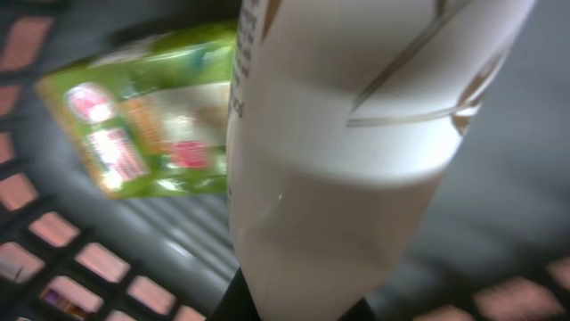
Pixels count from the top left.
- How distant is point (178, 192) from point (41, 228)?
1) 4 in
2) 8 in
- 1
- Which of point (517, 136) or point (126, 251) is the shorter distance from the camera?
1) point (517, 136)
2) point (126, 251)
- 1
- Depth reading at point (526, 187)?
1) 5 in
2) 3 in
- 1
